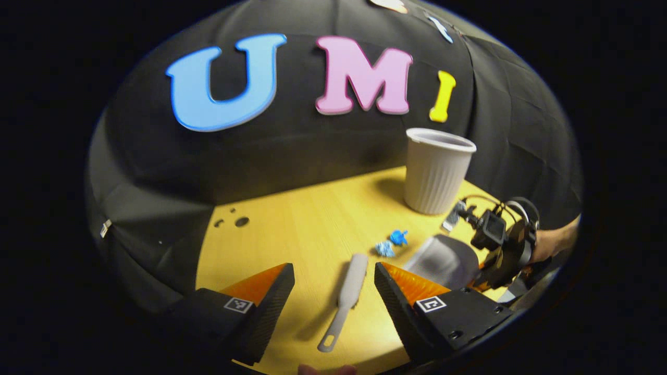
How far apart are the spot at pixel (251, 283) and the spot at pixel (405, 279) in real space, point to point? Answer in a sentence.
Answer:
Taking depth into account, the spot at pixel (251, 283) and the spot at pixel (405, 279) are 0.115 meters apart.
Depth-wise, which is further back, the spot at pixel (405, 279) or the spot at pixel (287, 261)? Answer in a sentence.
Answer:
Checking the spot at pixel (405, 279) against the spot at pixel (287, 261), the farther from the camera turns out to be the spot at pixel (287, 261).
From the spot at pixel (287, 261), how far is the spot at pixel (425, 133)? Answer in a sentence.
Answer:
The estimated distance from the spot at pixel (425, 133) to the spot at pixel (287, 261) is 0.521 meters.
